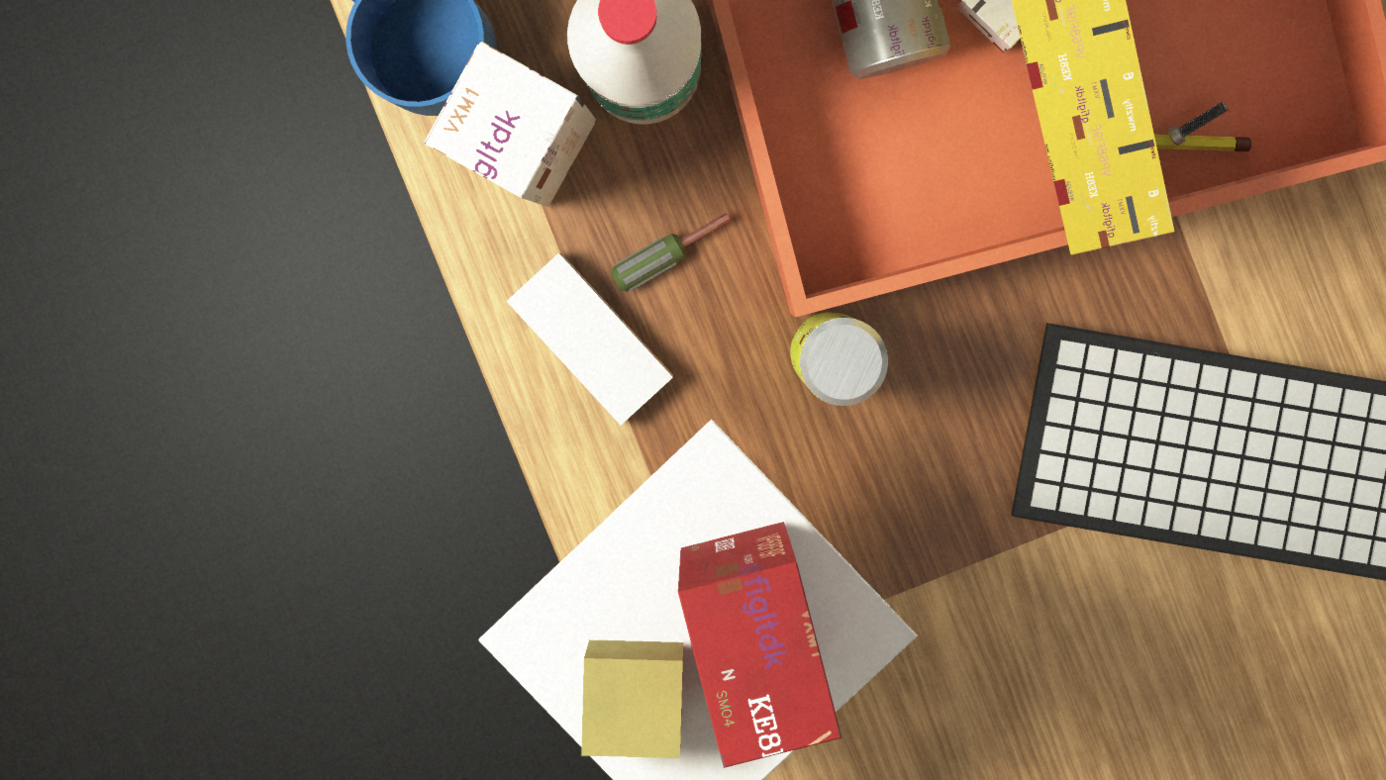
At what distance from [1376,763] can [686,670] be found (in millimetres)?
507

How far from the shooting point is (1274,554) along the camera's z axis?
135.0 centimetres

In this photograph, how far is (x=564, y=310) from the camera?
4.359 feet

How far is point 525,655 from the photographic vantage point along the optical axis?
3.893 feet

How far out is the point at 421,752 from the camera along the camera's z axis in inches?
91.81

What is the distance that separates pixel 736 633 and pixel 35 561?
1.506m

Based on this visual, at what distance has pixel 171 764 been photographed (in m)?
2.334

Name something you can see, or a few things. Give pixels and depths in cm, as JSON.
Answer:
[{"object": "bolt", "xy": [1196, 123], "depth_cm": 131.9}, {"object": "box", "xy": [755, 645], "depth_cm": 102.6}]

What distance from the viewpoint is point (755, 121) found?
127.1 cm

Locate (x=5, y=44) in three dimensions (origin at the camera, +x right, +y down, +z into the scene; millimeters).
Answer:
(-768, -386, 2281)

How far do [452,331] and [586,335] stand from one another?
0.992 metres

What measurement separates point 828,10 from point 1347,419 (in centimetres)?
43.4

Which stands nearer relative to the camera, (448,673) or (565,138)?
(565,138)

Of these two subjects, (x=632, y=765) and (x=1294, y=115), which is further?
(x=1294, y=115)

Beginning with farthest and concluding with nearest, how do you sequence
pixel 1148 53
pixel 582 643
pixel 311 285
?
pixel 311 285, pixel 1148 53, pixel 582 643

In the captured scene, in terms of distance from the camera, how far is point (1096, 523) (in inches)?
53.09

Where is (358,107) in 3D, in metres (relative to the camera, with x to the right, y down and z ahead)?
(-0.374, -0.316, 2.284)

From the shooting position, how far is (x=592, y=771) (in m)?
2.333
